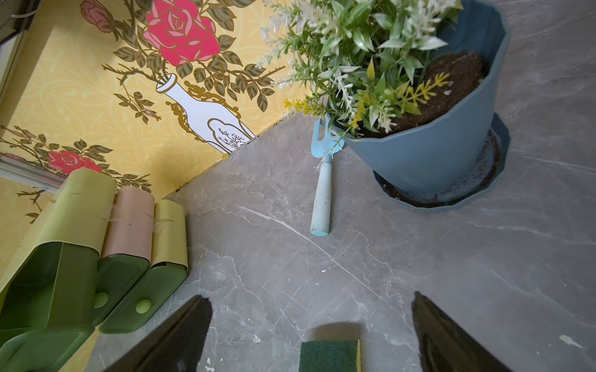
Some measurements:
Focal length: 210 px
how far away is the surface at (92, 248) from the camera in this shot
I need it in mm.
Somewhere near 341mm.
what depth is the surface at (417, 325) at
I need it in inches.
It's roughly 3.5in from the lens.
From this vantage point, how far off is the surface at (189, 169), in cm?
Approximately 66.9cm.
